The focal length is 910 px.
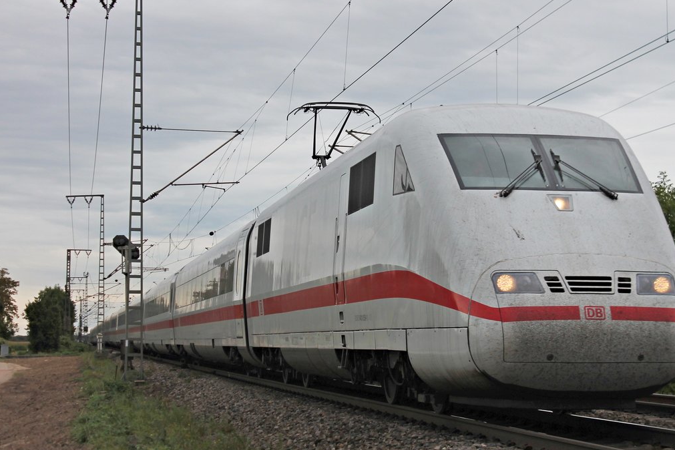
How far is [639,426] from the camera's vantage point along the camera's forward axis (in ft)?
28.2

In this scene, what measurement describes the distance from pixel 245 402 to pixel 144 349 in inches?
1344

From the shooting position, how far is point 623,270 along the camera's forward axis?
844 cm

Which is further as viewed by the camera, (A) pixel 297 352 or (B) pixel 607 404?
(A) pixel 297 352

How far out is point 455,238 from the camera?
8.85 meters

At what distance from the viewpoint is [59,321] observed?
76946 mm

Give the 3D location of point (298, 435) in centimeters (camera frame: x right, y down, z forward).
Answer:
(-49, 269, 1157)

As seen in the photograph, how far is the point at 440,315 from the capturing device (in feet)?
29.5

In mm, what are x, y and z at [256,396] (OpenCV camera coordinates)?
(-1496, 3173, 16797)

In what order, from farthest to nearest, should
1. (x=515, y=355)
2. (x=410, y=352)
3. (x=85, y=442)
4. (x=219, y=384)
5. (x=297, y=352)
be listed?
(x=219, y=384), (x=297, y=352), (x=85, y=442), (x=410, y=352), (x=515, y=355)

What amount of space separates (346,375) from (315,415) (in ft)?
2.49

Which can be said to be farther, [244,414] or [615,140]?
[244,414]

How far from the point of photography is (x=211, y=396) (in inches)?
721

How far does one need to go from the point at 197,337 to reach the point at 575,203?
20.2m

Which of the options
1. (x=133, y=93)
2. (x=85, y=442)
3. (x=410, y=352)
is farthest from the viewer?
(x=133, y=93)

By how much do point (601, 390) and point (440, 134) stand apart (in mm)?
3305

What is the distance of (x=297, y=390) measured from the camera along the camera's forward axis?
1683 centimetres

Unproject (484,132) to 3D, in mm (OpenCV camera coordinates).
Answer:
(1638, -1031, 10077)

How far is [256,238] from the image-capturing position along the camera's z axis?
64.2ft

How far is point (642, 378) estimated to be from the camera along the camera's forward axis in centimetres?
837

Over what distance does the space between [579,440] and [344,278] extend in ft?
15.6

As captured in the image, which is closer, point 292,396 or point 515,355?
point 515,355

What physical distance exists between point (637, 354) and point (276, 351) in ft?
36.0
